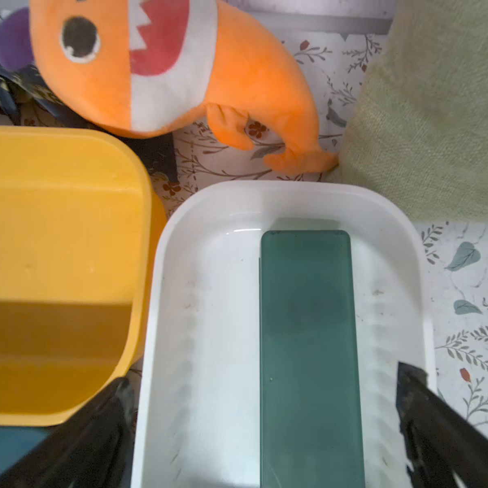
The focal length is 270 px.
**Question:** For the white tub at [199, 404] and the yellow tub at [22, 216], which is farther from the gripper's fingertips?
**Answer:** The yellow tub

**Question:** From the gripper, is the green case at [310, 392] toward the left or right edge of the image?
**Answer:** Right

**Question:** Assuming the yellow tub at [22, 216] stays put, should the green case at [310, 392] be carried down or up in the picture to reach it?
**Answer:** Up

